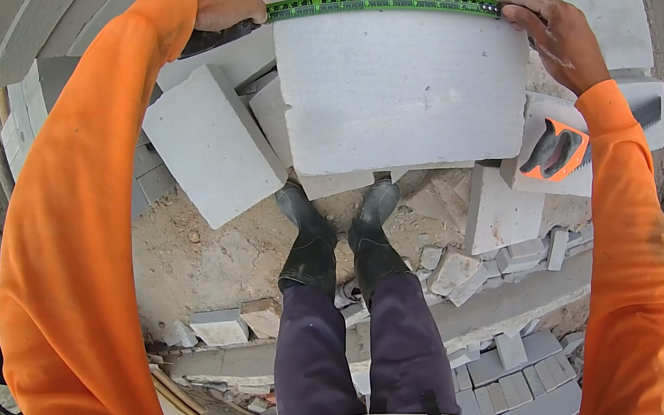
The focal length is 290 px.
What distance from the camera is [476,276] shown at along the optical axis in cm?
109.1

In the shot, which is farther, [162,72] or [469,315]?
[469,315]

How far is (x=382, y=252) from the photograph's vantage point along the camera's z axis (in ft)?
2.618

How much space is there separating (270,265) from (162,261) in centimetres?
51.6

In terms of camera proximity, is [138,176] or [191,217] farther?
[191,217]

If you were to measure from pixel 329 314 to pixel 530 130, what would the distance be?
0.561 meters

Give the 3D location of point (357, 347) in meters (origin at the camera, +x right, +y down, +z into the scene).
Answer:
(0.104, 0.588, 1.130)

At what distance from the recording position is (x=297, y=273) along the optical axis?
2.360 feet

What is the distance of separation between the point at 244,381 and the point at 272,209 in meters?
0.826

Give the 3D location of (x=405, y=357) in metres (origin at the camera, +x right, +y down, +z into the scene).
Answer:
(0.131, 0.272, 0.468)

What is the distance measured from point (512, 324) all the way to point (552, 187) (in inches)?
31.65

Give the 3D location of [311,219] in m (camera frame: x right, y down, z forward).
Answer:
(-0.067, 0.037, 0.941)

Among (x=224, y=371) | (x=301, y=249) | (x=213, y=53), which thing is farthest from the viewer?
(x=224, y=371)

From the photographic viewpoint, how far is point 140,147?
25.32 inches

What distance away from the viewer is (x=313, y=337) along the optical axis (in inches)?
21.56

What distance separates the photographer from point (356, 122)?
30.7cm

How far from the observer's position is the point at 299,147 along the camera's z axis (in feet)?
1.047

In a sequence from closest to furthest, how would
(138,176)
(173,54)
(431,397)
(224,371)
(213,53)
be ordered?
1. (173,54)
2. (431,397)
3. (213,53)
4. (138,176)
5. (224,371)

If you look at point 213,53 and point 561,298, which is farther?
point 561,298

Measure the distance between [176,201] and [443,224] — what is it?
41.07 inches

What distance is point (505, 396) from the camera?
1.095m

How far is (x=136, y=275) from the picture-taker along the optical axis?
117.6 centimetres

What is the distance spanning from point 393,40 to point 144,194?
0.633m
